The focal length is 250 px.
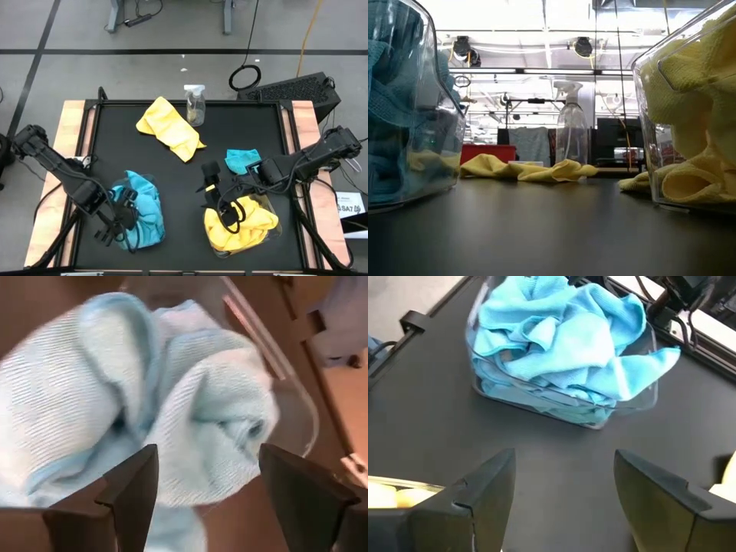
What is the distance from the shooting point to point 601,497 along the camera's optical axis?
1.202 feet

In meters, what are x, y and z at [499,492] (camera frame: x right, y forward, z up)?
(-0.016, 0.076, -0.024)

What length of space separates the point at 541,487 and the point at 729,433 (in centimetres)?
41.5

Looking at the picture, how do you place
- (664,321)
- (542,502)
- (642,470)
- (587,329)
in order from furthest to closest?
(664,321) → (542,502) → (587,329) → (642,470)

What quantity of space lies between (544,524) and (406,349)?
0.321m

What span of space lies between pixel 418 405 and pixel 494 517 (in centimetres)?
31.5

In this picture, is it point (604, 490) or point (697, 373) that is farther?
point (697, 373)

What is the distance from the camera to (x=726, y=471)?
0.438 metres

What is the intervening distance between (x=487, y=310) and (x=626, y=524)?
350mm

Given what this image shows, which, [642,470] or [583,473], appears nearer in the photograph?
[642,470]

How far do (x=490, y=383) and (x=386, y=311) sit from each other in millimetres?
1319

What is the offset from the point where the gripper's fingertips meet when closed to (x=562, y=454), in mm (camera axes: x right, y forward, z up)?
(8, 266, -42)

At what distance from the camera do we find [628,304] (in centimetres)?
35.3

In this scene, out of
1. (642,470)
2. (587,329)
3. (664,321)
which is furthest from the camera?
(664,321)

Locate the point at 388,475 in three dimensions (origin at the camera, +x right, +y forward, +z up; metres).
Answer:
(-0.197, 0.290, -0.074)

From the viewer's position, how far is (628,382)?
336 millimetres

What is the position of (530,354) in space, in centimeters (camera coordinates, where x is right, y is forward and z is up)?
(-2.6, 29.1, 7.0)

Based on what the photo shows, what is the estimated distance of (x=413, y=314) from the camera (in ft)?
1.253

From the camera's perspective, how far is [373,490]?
0.633 feet

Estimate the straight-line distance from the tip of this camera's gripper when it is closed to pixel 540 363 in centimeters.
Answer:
19.2

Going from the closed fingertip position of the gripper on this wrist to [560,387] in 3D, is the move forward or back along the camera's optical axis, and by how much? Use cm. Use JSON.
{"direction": "forward", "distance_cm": 19.8}

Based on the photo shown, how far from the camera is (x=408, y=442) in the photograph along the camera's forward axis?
0.312 metres

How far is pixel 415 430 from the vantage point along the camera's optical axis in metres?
0.321

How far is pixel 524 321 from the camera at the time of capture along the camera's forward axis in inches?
11.08

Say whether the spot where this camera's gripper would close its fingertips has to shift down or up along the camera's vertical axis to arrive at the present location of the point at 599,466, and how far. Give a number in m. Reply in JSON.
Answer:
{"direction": "down", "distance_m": 0.062}

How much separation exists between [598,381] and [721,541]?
0.859ft

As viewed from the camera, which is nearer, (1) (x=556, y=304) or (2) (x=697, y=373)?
(1) (x=556, y=304)
